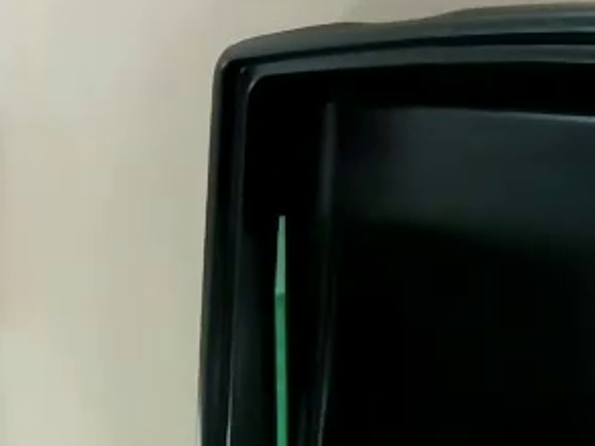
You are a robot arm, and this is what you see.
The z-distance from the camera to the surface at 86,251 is 13.4 in.
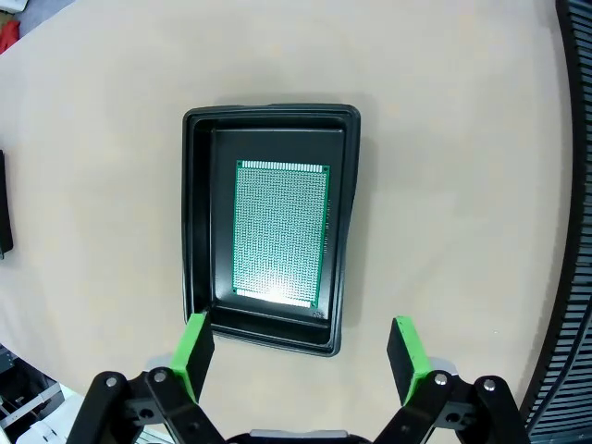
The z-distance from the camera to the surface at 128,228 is 12.6 in.
